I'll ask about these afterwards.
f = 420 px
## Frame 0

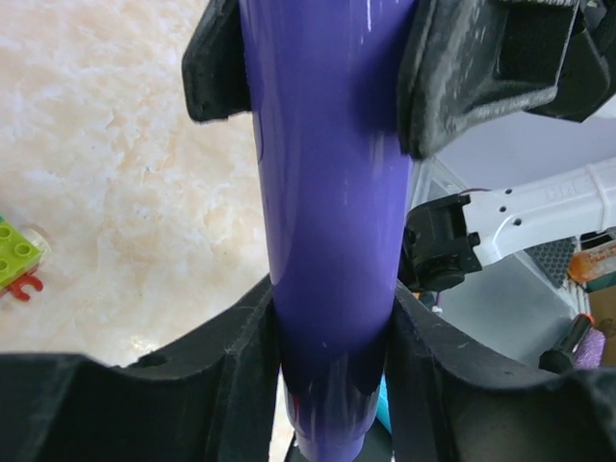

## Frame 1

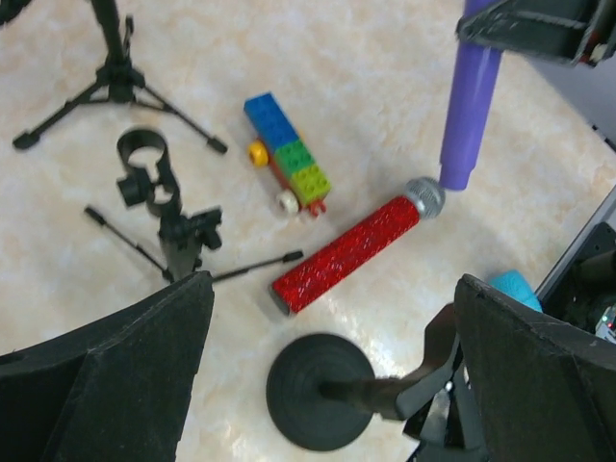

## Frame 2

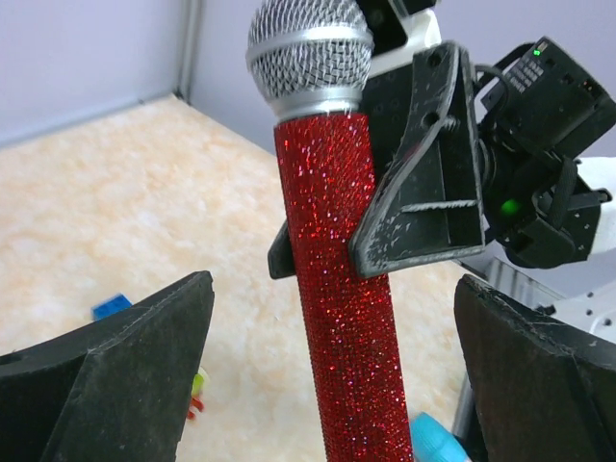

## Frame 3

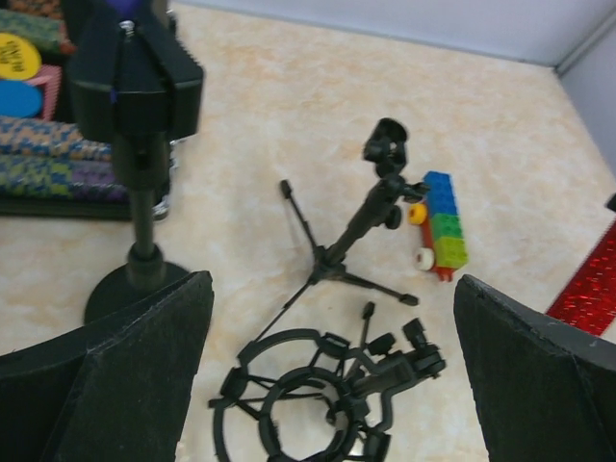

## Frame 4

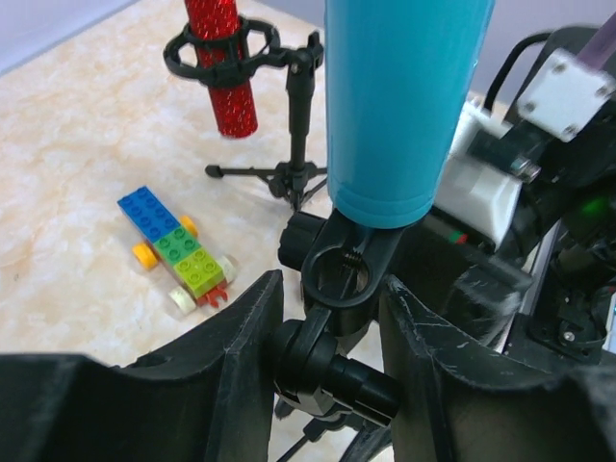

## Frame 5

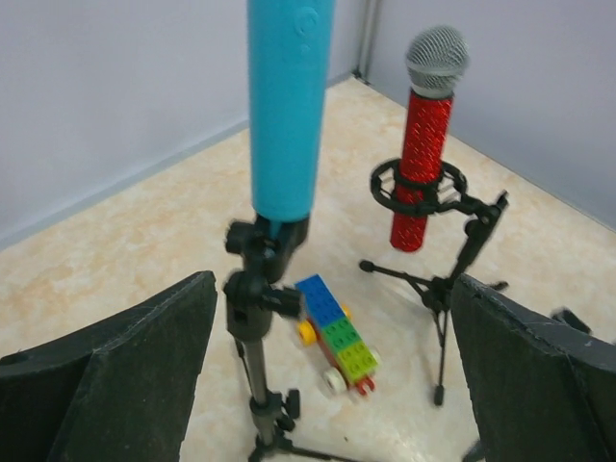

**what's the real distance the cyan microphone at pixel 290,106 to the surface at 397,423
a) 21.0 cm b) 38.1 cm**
b

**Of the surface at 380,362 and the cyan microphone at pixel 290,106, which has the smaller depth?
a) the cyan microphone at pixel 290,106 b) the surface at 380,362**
a

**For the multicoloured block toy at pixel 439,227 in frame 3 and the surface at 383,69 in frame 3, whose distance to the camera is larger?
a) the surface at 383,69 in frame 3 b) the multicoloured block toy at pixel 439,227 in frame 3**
a

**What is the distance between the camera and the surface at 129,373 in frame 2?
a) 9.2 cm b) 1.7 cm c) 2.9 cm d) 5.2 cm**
a

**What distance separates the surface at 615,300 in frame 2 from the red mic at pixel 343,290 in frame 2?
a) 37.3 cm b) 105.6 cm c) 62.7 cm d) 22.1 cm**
a

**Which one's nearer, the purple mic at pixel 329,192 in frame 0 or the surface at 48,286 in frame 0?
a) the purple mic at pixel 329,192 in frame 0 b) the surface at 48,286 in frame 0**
a

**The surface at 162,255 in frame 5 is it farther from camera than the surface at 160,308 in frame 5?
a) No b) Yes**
b

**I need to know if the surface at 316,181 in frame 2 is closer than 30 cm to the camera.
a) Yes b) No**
a

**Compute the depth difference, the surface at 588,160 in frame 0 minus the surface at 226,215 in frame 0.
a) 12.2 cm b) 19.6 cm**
b

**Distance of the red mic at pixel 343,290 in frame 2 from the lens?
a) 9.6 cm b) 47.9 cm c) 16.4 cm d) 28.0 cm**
c

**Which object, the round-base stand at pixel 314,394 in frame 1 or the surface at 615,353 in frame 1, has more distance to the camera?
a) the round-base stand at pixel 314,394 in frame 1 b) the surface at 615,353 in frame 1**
a

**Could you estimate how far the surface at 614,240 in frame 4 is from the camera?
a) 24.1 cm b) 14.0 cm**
a

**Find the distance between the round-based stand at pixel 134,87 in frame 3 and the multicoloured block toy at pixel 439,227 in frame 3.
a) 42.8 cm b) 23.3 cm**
a

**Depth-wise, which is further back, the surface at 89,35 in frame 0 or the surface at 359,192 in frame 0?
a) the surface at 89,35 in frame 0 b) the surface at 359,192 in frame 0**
a

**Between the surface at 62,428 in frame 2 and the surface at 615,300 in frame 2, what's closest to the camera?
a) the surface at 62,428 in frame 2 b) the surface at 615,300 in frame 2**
a

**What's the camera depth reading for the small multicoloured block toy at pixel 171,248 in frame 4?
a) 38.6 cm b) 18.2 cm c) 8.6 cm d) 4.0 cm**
a

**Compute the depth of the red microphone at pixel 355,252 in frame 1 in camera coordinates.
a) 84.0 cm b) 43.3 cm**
b

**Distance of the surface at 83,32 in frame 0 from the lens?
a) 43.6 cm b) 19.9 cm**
a

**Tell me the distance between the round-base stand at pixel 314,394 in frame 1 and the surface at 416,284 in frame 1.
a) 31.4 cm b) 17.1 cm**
b

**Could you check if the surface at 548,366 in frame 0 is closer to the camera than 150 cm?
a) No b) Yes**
b

